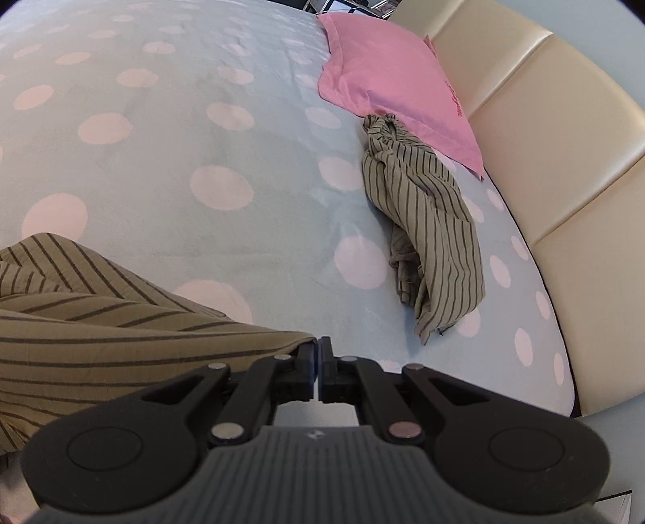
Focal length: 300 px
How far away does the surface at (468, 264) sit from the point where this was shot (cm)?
about 33.2 cm
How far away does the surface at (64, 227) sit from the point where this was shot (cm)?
about 20.4 cm
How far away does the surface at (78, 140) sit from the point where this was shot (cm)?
about 24.9 cm
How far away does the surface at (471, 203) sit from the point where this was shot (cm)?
about 59.9 cm
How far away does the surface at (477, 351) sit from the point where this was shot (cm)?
about 36.2 cm
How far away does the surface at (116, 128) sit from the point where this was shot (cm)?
about 28.4 cm
